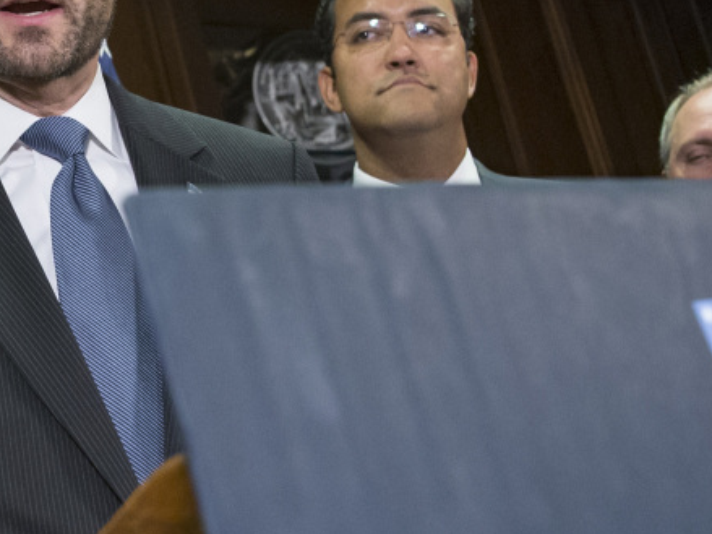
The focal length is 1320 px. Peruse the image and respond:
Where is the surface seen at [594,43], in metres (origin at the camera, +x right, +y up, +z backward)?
(0.80, 0.75, -4.54)

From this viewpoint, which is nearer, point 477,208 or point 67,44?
point 477,208

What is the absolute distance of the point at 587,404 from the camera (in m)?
0.51

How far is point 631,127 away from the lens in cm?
448

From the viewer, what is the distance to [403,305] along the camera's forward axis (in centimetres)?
49

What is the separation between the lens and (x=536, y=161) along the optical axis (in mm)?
4305

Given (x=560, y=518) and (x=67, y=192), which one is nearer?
(x=560, y=518)

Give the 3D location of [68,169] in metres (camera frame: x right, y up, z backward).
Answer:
(-0.28, 0.09, -1.25)

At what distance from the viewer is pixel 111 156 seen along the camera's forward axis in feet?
4.50

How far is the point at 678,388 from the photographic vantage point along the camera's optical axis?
1.74 ft

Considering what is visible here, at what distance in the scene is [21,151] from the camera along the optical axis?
51.2 inches

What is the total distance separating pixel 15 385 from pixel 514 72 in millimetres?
3447

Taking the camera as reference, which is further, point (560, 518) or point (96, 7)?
point (96, 7)

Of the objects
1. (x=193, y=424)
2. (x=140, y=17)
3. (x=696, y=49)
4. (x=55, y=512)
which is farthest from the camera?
(x=696, y=49)

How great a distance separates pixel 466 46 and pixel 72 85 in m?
1.28

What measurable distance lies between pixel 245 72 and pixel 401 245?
3.41 m

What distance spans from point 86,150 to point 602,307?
91 cm

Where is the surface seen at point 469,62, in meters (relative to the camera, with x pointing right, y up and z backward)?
(0.21, 0.39, -2.52)

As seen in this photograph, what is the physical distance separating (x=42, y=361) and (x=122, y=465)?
115mm

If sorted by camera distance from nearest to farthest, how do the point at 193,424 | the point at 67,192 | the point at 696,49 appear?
the point at 193,424 < the point at 67,192 < the point at 696,49

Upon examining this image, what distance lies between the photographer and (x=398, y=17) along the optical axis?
2.44 m

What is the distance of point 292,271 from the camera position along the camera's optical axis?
47 cm

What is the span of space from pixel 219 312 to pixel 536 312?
0.43ft
